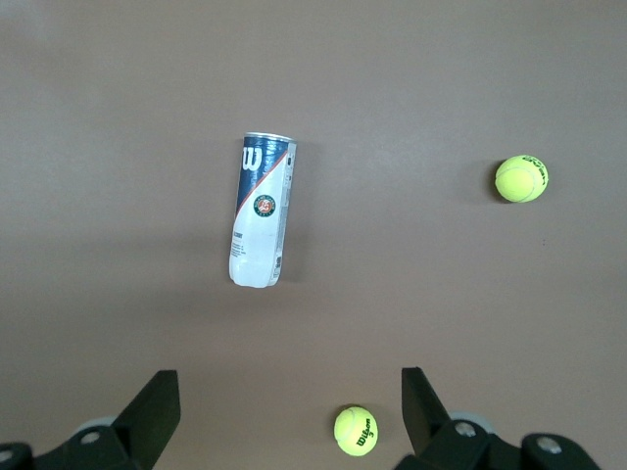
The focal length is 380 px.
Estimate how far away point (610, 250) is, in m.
0.58
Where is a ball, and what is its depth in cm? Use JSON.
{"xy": [521, 175], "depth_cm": 50.9}
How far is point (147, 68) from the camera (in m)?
0.55
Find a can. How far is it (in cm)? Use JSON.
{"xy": [268, 154], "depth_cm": 50.3}
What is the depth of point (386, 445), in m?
0.63
